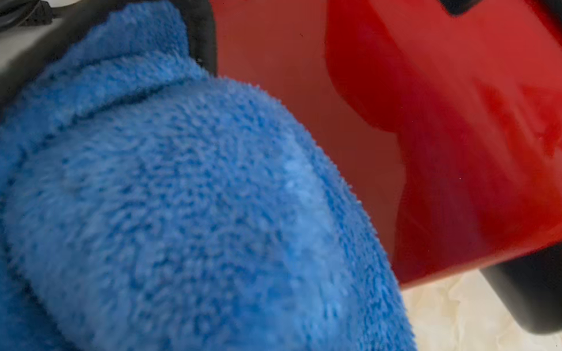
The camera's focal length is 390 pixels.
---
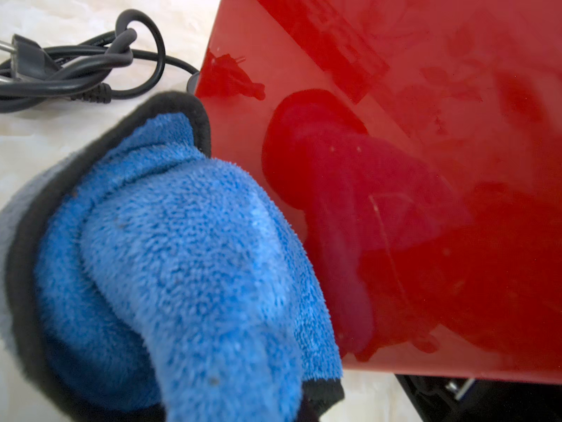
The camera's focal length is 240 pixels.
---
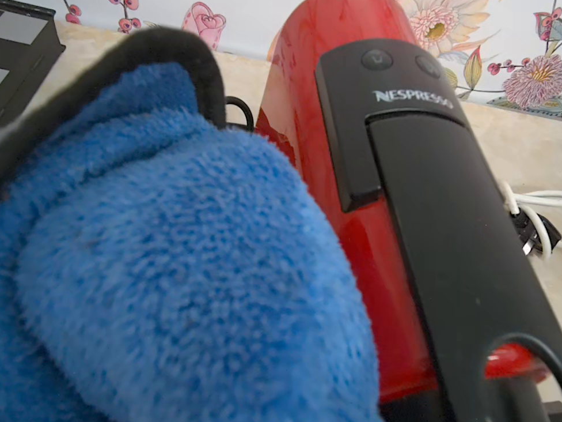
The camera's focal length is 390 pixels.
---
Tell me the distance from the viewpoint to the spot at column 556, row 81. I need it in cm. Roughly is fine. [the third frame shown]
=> 50 cm
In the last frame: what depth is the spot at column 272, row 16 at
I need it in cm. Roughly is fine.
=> 45 cm
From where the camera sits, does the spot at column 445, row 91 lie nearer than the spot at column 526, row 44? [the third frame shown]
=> Yes
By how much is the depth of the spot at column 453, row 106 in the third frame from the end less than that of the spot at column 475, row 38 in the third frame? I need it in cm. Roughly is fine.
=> 37 cm
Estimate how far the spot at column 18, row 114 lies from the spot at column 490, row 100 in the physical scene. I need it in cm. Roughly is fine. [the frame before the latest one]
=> 24 cm
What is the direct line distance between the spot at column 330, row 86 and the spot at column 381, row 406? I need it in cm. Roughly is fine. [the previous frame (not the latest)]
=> 22 cm
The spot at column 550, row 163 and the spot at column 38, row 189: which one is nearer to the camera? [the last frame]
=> The spot at column 38, row 189
